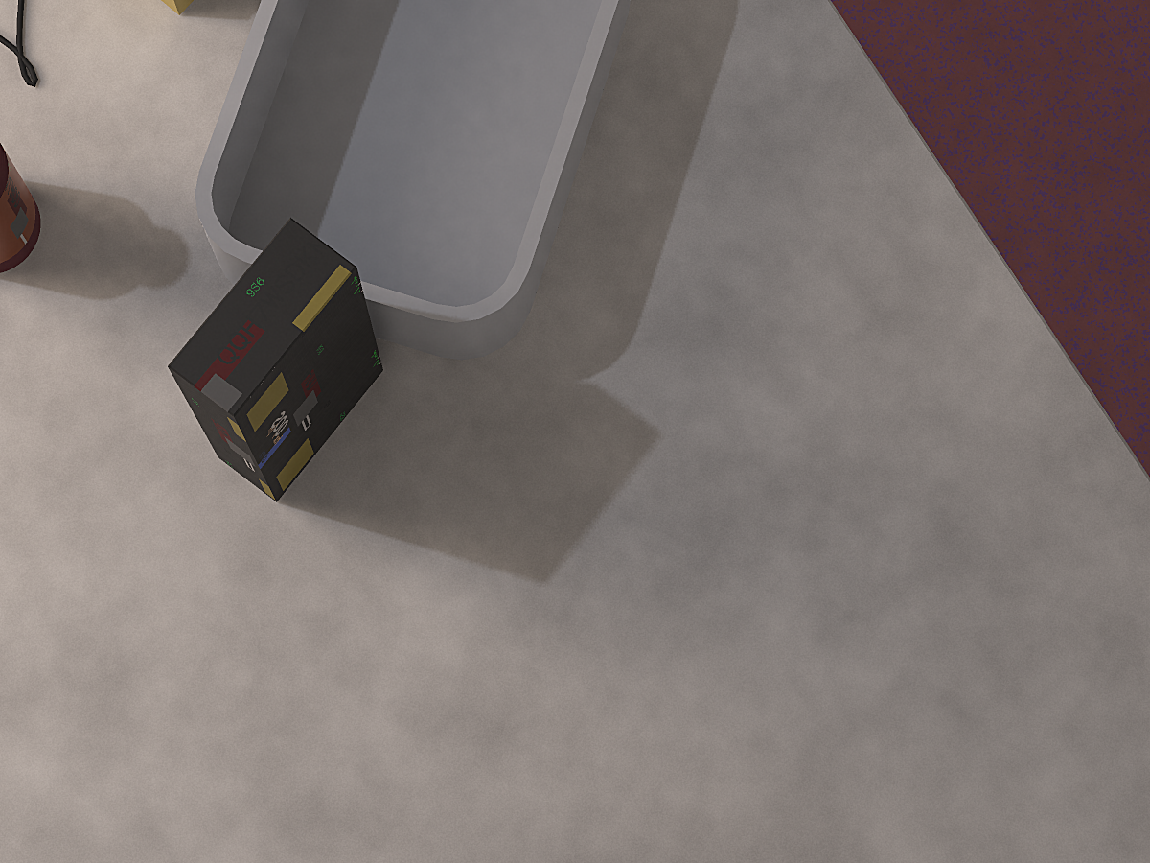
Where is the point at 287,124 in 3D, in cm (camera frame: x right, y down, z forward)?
(-14.9, -15.9, 143.6)

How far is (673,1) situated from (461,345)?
225mm

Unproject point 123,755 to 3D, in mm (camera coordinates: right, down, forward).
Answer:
(-223, 159, 1364)

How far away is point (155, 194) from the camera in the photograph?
56.30 inches

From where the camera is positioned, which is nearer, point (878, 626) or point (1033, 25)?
point (878, 626)

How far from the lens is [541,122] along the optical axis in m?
1.437

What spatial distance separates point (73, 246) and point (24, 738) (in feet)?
0.831

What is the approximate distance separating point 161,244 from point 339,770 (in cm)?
28.7

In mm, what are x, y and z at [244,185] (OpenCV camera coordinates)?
(-170, -127, 1428)

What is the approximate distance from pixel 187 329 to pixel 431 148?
0.515 feet

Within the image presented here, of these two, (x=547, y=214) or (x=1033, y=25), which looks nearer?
(x=547, y=214)

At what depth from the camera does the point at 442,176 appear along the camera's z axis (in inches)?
56.28

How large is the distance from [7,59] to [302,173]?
0.168 meters

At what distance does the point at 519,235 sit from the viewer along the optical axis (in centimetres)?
142.3

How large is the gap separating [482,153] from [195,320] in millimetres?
171

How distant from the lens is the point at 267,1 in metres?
1.378

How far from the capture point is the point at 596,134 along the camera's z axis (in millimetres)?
1438

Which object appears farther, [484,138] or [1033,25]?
[1033,25]

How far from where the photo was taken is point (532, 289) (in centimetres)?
139.2

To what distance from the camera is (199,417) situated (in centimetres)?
130.3

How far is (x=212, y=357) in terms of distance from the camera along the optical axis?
47.98 inches
